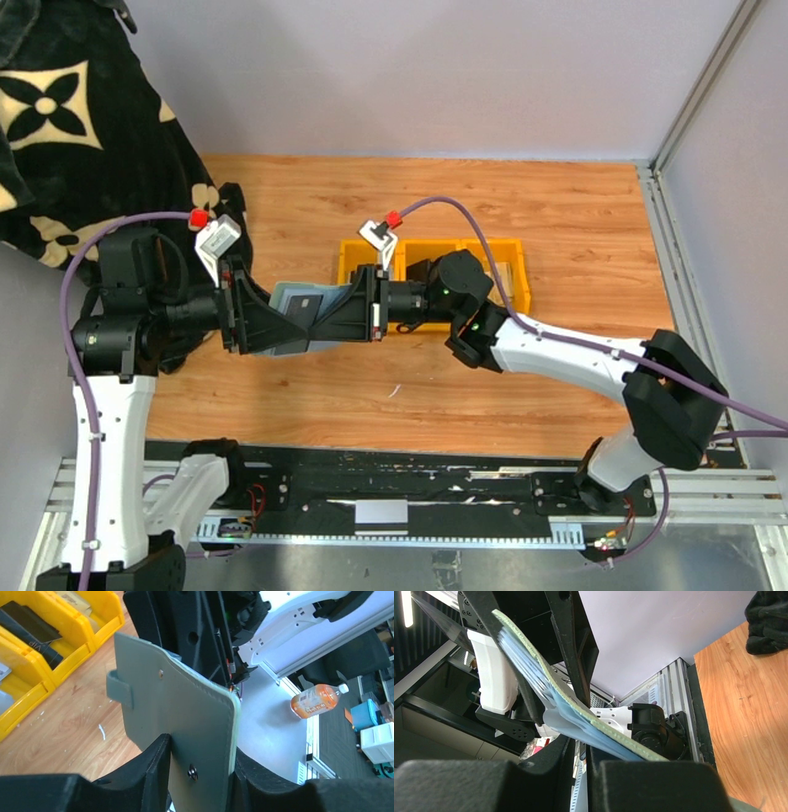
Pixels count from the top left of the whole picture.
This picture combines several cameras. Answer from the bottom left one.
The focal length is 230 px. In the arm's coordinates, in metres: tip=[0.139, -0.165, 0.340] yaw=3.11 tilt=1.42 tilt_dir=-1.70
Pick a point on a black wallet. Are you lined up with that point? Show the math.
Black wallet: at (23, 629)
Going straight down, the gripper lands at: (91, 797)
Gap right in the picture ≈ -0.186 m
Gap up in the picture ≈ 0.260 m
Picture right, in the arm's axes = (cos(yaw), sin(yaw)) = (cos(3.11), sin(3.11)) = (-1.000, 0.032)
Picture up, in the arm's axes = (-sin(yaw), cos(yaw)) = (-0.032, -1.000)
Move = gap right · picture right + gap up · picture up = -0.186 · (-1.000, 0.032) + 0.260 · (-0.032, -1.000) = (0.178, -0.266) m
Goal = tip + move = (0.139, -0.165) + (0.178, -0.266) = (0.317, -0.431) m
Length of the move = √(0.178² + (-0.266)²) = 0.320 m
Lined up (within 0.02 m)? 0.320 ≥ 0.02, so no
